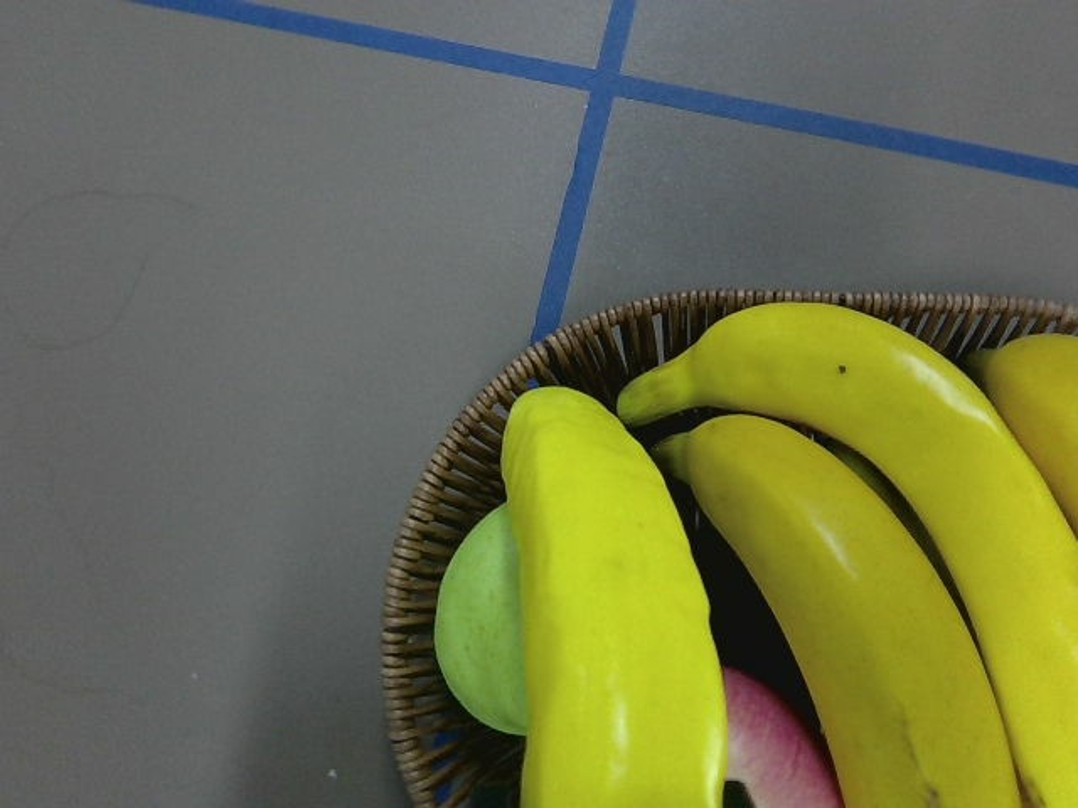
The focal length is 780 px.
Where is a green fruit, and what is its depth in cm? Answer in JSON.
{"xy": [477, 618], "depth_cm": 21.2}
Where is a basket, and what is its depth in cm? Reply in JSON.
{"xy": [455, 758], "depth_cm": 25.0}
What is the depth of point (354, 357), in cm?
31.4
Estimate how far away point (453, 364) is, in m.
0.312
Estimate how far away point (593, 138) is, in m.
0.326
